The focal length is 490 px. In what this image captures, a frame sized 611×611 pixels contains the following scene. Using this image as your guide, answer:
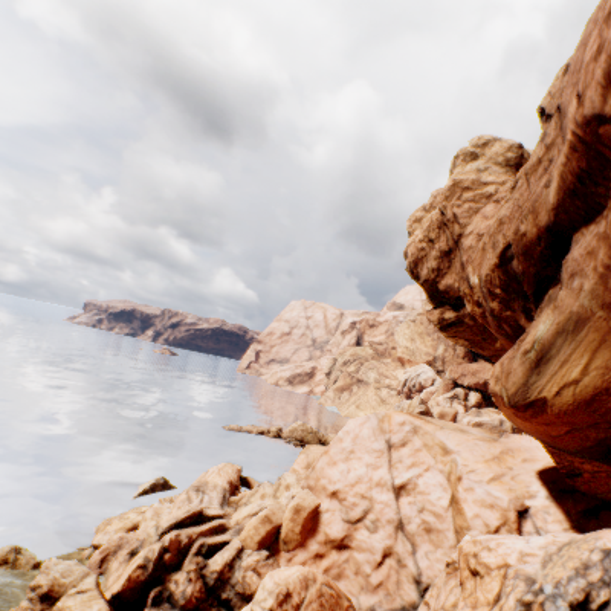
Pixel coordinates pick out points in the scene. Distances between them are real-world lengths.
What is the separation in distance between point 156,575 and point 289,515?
5.45 meters

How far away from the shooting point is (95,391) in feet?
233

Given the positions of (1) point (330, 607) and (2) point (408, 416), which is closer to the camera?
(1) point (330, 607)

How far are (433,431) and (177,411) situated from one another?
5610cm

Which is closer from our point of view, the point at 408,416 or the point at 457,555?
the point at 457,555

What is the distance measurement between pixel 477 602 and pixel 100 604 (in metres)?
12.2

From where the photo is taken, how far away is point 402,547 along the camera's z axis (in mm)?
16443

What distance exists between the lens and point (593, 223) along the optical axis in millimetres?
10201

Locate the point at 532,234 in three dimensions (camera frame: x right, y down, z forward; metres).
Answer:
(5.74, -1.71, 12.32)

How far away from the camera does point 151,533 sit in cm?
1970

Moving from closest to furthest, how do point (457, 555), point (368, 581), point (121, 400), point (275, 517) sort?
point (457, 555), point (368, 581), point (275, 517), point (121, 400)

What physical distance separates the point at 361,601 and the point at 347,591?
638 millimetres

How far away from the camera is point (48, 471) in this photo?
3554 cm

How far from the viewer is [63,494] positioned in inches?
1253

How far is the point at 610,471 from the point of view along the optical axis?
466 inches

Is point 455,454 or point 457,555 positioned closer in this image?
point 457,555

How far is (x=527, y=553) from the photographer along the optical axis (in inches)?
427

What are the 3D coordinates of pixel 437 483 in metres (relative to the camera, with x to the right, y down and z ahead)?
(4.78, 6.45, 16.55)

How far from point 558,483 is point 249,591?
1178 centimetres

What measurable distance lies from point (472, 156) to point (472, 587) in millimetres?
56448

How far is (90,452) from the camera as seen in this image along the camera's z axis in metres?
41.9

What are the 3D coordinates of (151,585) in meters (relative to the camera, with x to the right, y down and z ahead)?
(-5.84, 10.73, 17.67)

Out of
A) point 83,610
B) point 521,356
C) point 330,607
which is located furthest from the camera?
point 83,610
